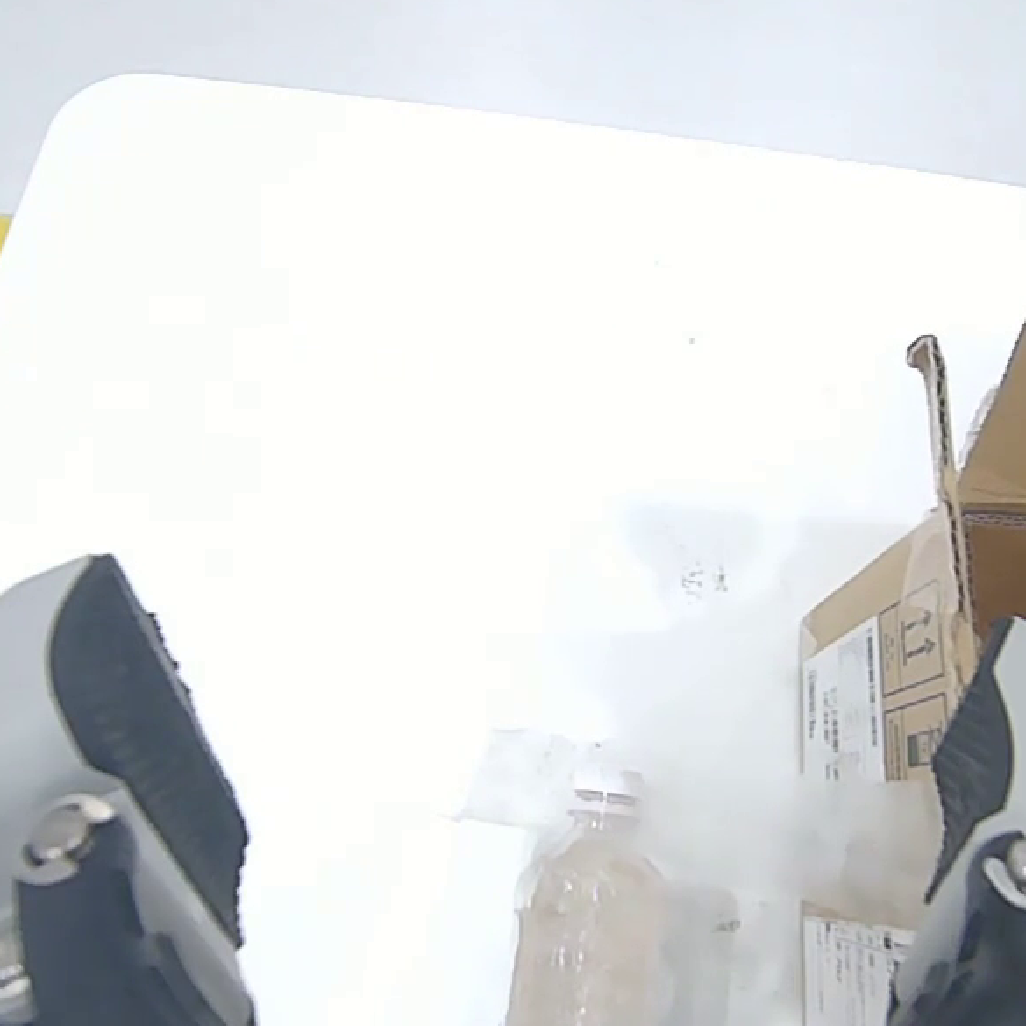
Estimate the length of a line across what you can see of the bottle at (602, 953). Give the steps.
Physical size ~ 6.3 cm
Endpoints: (517, 940), (661, 963)
Size in pixels = sqrt((661 - 517)**2 + (963 - 940)**2) = 146 px
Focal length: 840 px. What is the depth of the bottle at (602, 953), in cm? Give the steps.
Distance = focal length * physical size / size in pixels = 840 * 6.3 / 146 = 36.2 cm
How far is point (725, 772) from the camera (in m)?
0.405
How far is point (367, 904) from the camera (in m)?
0.381
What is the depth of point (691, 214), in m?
0.489
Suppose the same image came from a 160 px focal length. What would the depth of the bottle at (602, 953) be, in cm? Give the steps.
Distance = focal length * physical size / size in pixels = 160 * 6.3 / 146 = 6.9 cm
